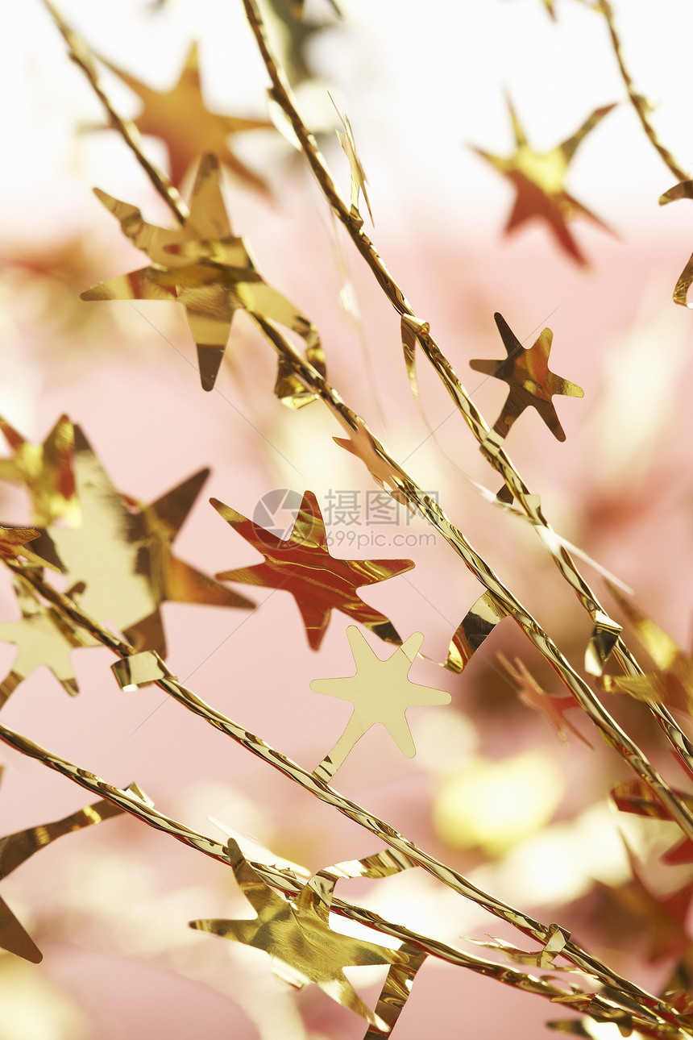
Operator: From the image, estimate how long the shiny star ornament at (x=204, y=278) really is. Round it. Reply in plain English.
Robot: 4 centimeters, roughly.
